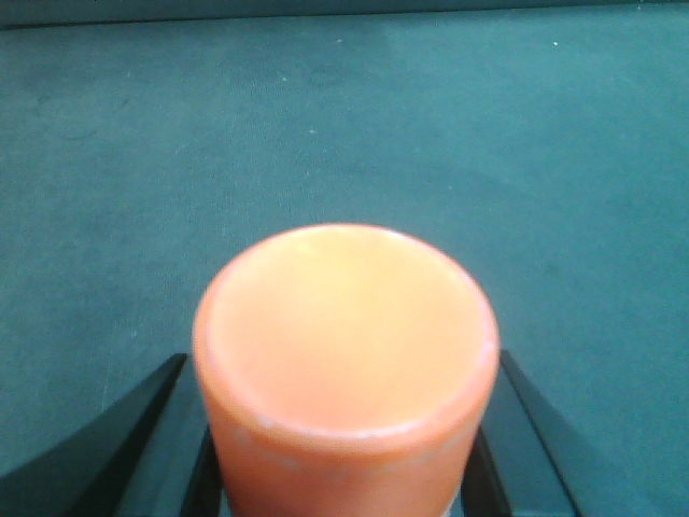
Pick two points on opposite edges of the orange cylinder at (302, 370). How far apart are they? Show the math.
Real span ≈ 4.4 cm
Edges: (197, 370), (495, 370)
Span in pixels = 495 − 197 = 298 px
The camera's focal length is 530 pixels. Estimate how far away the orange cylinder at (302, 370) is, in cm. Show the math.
Distance = focal length × real span ÷ span in pixels = 530 × 4.4 ÷ 298 = 7.8 cm
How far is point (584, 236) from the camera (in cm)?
53.3
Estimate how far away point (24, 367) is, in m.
0.417
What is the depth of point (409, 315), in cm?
8.6
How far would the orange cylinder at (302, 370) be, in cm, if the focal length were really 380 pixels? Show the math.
Distance = focal length × real span ÷ span in pixels = 380 × 4.4 ÷ 298 = 5.6 cm
